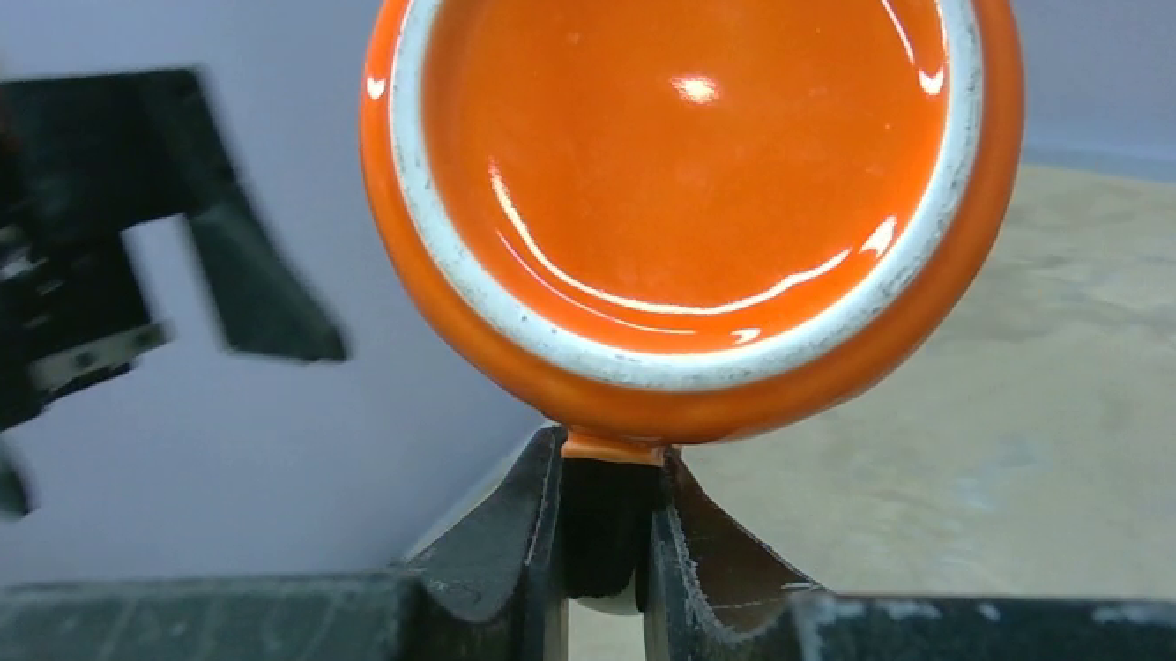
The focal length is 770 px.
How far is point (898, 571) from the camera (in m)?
0.46
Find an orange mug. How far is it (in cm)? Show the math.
Position in the image: (692, 108)
Edges: (369, 193), (1009, 193)
Size in pixels = 1009 - 369 = 640 px
Physical size: about 8.3 cm
Distance from the camera = focal length * physical size / size in pixels = 770 * 8.3 / 640 = 10.0 cm
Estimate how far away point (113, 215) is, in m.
0.25
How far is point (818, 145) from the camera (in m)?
0.10
